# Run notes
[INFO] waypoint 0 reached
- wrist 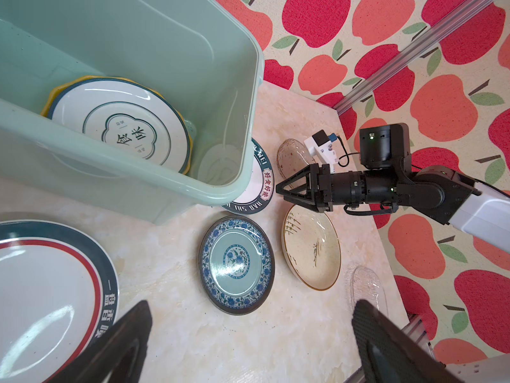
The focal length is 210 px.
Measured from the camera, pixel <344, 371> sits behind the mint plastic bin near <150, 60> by 11.3 centimetres.
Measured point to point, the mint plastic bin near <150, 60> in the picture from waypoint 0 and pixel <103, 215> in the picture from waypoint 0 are 23.0 centimetres apart.
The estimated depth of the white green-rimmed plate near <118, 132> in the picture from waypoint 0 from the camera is 31.8 centimetres.
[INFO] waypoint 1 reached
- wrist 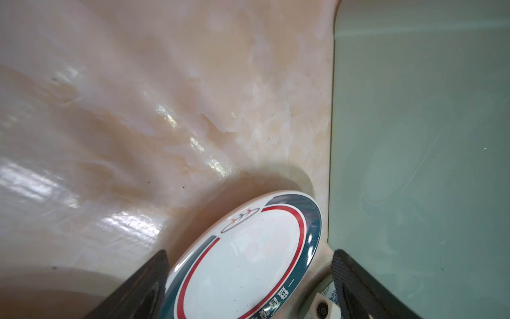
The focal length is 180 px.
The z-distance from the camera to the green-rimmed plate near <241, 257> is 17.0 centimetres.
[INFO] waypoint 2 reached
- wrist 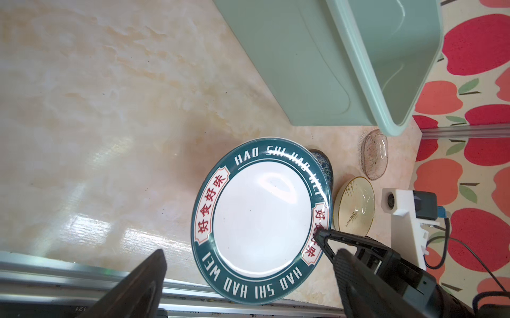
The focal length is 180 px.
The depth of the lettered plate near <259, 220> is 22.0 centimetres.
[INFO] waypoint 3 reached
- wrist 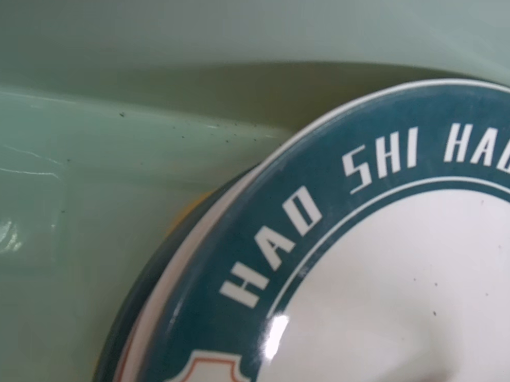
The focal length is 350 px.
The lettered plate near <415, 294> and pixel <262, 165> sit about 5.8 centimetres from each other.
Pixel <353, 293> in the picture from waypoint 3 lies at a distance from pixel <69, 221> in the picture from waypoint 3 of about 10.6 centimetres.
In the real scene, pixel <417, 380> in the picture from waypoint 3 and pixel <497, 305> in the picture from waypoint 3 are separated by 3.6 centimetres, point to point.
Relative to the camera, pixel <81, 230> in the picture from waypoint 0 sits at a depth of 27.3 centimetres.
